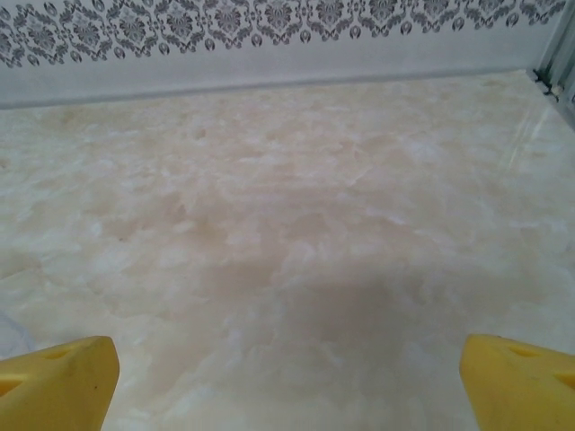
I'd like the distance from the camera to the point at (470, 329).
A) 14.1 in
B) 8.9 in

B)

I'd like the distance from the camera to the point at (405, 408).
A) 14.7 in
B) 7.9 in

B)

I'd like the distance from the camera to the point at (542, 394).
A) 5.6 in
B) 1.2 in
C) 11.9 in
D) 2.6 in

D)

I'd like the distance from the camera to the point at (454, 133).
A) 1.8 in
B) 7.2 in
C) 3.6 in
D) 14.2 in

D)

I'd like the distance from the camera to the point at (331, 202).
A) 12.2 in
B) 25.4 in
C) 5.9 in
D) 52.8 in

A)

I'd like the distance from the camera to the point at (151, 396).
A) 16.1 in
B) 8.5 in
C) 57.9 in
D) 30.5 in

B)

